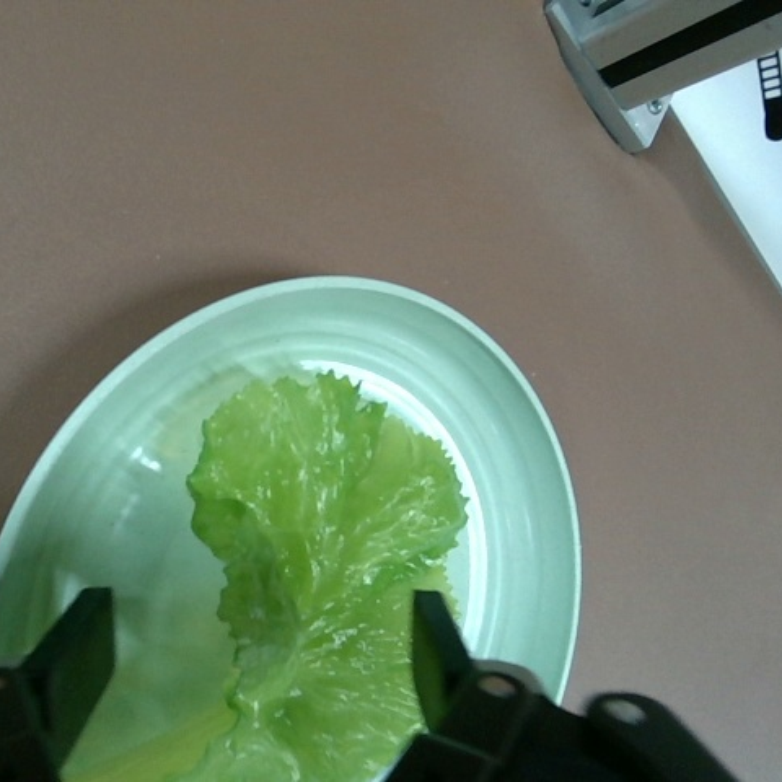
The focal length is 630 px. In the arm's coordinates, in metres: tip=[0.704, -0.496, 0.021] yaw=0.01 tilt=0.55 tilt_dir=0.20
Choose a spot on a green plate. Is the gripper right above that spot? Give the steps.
Green plate: pixel (540, 491)
Spot straight below the gripper: (262, 636)
Error right in the picture: about 0.110 m
Error up in the picture: about 0.028 m
Picture right, in the arm's axes = (cos(yaw), sin(yaw)) = (cos(0.01), sin(0.01)) = (1.000, 0.010)
Picture up, in the arm's axes = (-sin(yaw), cos(yaw)) = (-0.010, 1.000)
Move = error right * picture right + error up * picture up = 0.110 * (1.000, 0.010) + 0.028 * (-0.010, 1.000) = (0.110, 0.029) m
Target = tip + move = (0.704, -0.496) + (0.110, 0.029) = (0.814, -0.467) m
Distance to move = sqrt(0.110^2 + 0.029^2) = 0.114 m
Lined up (within 0.02 m)? 0.114 >= 0.02, so no
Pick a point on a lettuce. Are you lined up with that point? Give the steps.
Lettuce: pixel (329, 522)
Spot straight below the gripper: (262, 636)
Error right in the picture: about 0.024 m
Error up in the picture: about 0.027 m
Picture right, in the arm's axes = (cos(yaw), sin(yaw)) = (cos(0.01), sin(0.01)) = (1.000, 0.010)
Picture up, in the arm's axes = (-sin(yaw), cos(yaw)) = (-0.010, 1.000)
Move = error right * picture right + error up * picture up = 0.024 * (1.000, 0.010) + 0.027 * (-0.010, 1.000) = (0.024, 0.027) m
Target = tip + move = (0.704, -0.496) + (0.024, 0.027) = (0.728, -0.469) m
Distance to move = sqrt(0.024^2 + 0.027^2) = 0.036 m
Lined up (within 0.02 m)? 0.036 >= 0.02, so no
